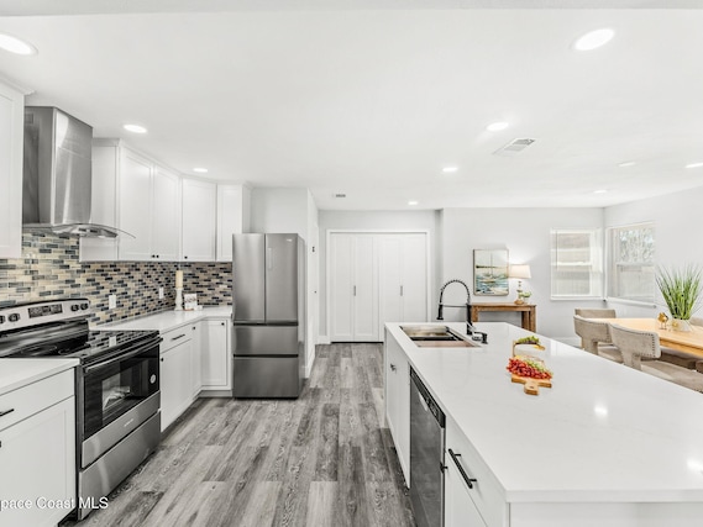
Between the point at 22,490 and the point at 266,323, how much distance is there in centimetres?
229

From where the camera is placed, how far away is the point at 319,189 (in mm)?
4466

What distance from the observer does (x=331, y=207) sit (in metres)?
6.01

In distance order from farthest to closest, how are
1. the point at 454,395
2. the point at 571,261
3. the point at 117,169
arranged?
1. the point at 571,261
2. the point at 117,169
3. the point at 454,395

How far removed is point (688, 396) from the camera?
1498 millimetres

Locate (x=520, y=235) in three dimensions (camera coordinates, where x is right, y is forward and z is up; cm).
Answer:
(292, 617, 49)

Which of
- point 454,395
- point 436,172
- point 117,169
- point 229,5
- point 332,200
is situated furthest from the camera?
point 332,200

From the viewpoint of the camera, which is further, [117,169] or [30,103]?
[117,169]

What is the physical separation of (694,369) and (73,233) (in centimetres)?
580

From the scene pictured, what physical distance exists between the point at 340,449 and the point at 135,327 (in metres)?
1.94

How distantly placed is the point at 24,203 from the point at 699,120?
14.3 feet

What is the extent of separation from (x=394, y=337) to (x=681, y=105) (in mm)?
2304

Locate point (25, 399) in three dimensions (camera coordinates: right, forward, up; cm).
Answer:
(-150, 153, -62)

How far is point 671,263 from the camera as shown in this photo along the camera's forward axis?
4892mm

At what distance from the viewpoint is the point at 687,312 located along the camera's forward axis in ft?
11.8

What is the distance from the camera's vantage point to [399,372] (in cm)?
240

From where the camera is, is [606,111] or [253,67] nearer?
[253,67]

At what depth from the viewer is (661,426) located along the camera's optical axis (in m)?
1.20

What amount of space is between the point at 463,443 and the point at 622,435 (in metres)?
0.48

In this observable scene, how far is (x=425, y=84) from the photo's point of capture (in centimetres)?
189

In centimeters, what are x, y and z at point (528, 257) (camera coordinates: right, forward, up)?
(304, 617, 11)

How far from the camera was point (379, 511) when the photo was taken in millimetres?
2029

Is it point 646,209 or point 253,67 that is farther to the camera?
point 646,209
